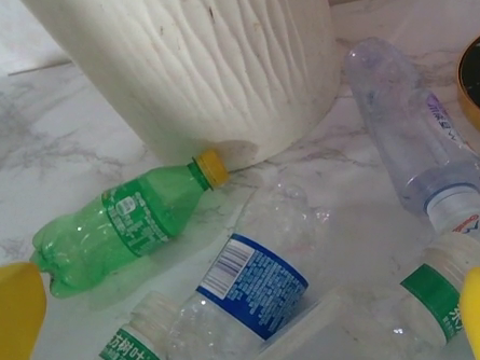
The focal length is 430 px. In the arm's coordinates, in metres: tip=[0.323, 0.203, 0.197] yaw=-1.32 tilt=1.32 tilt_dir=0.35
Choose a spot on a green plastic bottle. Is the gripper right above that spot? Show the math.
Green plastic bottle: pixel (115, 224)
Spot straight below the gripper: below the picture
Offset right in the picture ≈ -0.155 m
Offset up in the picture ≈ 0.141 m
Picture right, in the arm's axes = (cos(yaw), sin(yaw)) = (cos(-1.32), sin(-1.32)) = (0.248, -0.969)
Picture up, in the arm's axes = (-sin(yaw), cos(yaw)) = (0.969, 0.248)
Move = offset right × picture right + offset up × picture up = -0.155 × (0.248, -0.969) + 0.141 × (0.969, 0.248) = (0.098, 0.185) m
Target = tip + move = (0.323, 0.203) + (0.098, 0.185) = (0.421, 0.388) m
Distance to move = √(0.098² + 0.185²) = 0.209 m
Lined up (within 0.02 m)? 0.209 ≥ 0.02, so no
